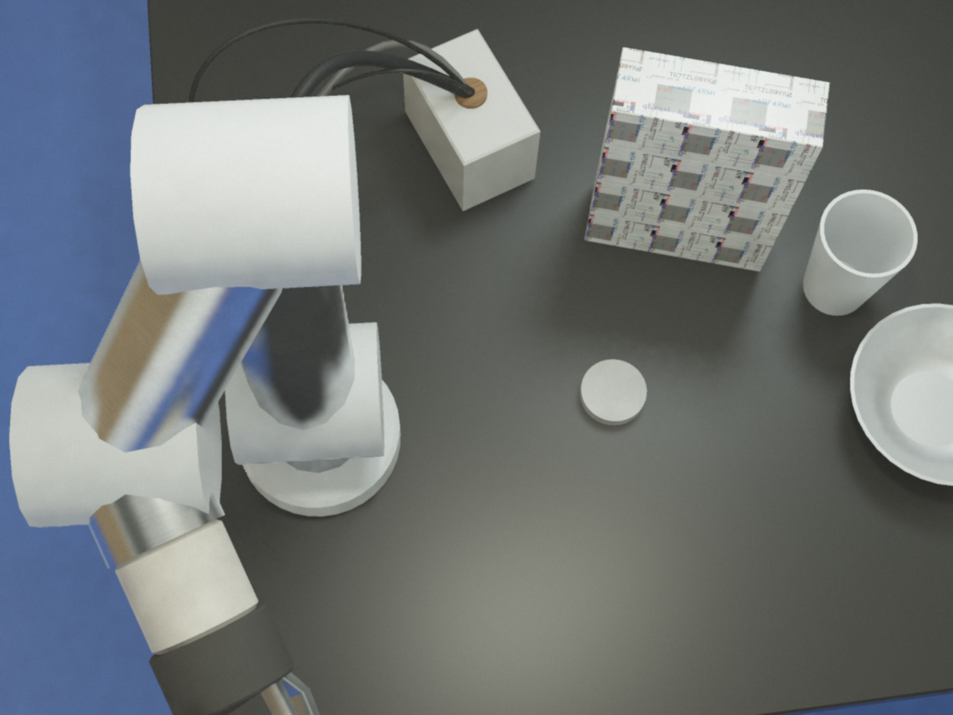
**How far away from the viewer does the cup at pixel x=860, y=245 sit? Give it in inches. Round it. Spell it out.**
forty-seven inches

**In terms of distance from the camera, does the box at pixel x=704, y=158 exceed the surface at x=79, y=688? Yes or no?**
no

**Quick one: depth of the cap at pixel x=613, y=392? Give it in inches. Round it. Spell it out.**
forty-six inches

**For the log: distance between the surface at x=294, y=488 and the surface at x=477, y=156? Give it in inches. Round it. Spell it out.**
thirteen inches

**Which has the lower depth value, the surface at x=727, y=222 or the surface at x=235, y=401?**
the surface at x=235, y=401

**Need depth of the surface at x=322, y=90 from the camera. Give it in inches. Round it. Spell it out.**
forty-four inches

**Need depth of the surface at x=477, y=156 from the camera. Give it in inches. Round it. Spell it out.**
forty-six inches

